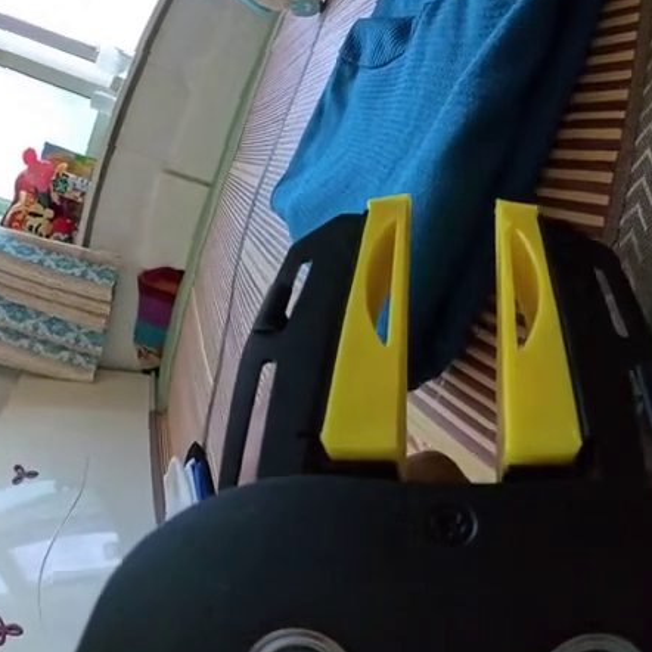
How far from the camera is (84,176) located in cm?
213.9

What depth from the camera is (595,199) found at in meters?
0.20

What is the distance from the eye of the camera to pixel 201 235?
2.01 meters

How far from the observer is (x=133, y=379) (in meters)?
2.39

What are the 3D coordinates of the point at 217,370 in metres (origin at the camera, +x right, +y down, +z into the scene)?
(-0.281, 0.122, 1.093)

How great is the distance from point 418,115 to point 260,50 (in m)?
2.14

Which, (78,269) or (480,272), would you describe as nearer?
(480,272)

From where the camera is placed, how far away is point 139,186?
211.8 centimetres

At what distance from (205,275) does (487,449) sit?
1445mm

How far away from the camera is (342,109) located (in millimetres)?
496

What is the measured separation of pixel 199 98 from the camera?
1996mm

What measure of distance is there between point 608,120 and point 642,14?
0.256 ft

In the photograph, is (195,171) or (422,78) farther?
(195,171)

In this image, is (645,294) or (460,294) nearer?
(645,294)

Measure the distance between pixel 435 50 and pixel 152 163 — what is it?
217.7cm

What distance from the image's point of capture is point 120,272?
2265 mm

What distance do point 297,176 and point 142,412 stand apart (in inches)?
76.58

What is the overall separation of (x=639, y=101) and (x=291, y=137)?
74.2 cm

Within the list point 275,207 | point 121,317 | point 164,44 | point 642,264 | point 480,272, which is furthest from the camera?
point 121,317

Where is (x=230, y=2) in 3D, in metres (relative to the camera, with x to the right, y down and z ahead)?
(-0.639, -1.673, 1.797)

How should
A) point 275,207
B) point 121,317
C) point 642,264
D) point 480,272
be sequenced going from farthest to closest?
point 121,317, point 275,207, point 480,272, point 642,264

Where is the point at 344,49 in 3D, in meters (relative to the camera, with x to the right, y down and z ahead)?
(0.008, -0.374, 0.485)

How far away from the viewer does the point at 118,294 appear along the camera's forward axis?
230.7 centimetres
